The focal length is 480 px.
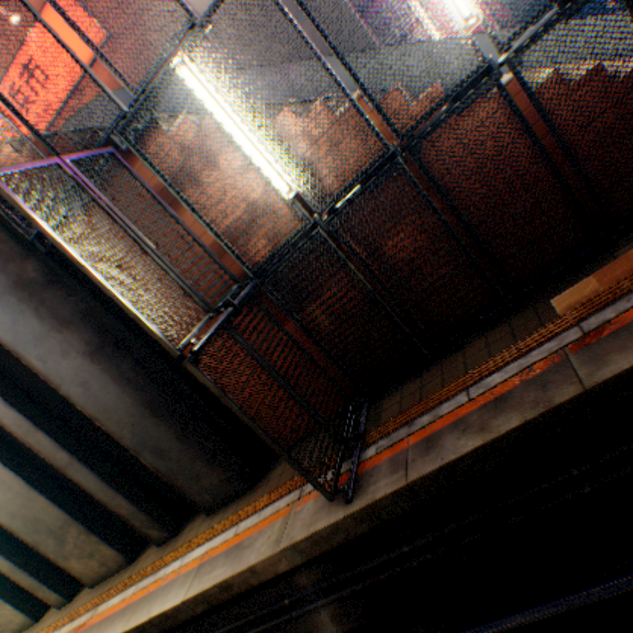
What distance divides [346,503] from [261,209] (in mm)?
3792

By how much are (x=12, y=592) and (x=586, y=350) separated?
1324cm

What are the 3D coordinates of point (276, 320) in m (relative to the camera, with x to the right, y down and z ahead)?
(-0.56, 0.08, 7.09)

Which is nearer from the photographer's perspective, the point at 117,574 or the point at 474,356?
the point at 474,356

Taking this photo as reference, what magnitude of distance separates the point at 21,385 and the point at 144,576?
3.96 m

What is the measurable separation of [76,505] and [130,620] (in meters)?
2.86

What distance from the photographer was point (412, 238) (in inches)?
252

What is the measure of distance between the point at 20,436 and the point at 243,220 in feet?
18.8

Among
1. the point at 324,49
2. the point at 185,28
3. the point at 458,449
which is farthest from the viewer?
the point at 324,49

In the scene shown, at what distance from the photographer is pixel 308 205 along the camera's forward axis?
650 centimetres

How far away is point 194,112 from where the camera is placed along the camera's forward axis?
6.07 m

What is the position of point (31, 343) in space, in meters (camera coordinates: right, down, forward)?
(-4.31, 0.44, 7.61)

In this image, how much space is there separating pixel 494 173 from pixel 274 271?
3.01 metres

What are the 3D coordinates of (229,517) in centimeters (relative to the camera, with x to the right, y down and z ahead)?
(-140, 329, 770)

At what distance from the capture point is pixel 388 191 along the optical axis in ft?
20.4

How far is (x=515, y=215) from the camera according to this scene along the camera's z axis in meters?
5.77

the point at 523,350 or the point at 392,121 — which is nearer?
the point at 523,350

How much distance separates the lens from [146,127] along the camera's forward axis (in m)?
6.54

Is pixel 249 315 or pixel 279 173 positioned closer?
pixel 279 173

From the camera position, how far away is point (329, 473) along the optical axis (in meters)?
6.43

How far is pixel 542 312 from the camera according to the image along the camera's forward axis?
5724 millimetres

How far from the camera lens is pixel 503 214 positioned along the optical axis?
5789 millimetres

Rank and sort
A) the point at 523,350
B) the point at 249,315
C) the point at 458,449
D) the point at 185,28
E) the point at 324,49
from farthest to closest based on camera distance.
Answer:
the point at 324,49, the point at 249,315, the point at 185,28, the point at 523,350, the point at 458,449
